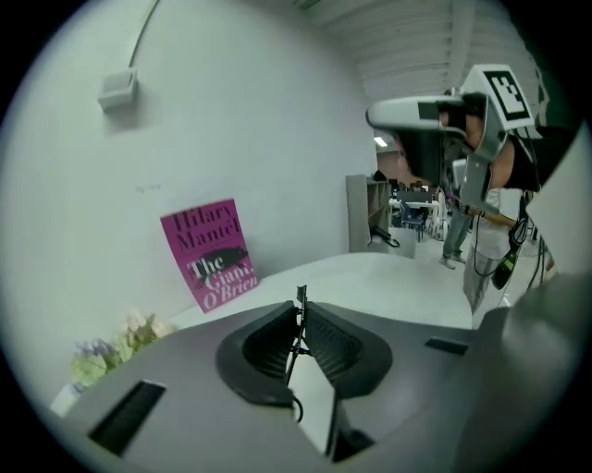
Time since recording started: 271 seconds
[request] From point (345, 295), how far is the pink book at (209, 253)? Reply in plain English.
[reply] The distance separating point (345, 295) and the pink book at (209, 253) is roughly 323 millimetres.
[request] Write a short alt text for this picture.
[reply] A fisheye view over a gripper shows a white table by a pale wall, with a bright pink book, some flowers and another handheld device nearby.
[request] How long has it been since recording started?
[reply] It has been 271 seconds since recording started.
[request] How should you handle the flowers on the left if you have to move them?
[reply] I should grip them gently by their base or container rather than the blooms, so the petals aren't crushed.
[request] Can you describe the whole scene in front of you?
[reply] I'm looking across a white table next to a plain pale wall, with a book standing upright and pastel flowers to the left. On the right is a white and dark device carrying a black-and-white square marker. Behind it, the room opens out to shelving, clutter and a person standing in the background.
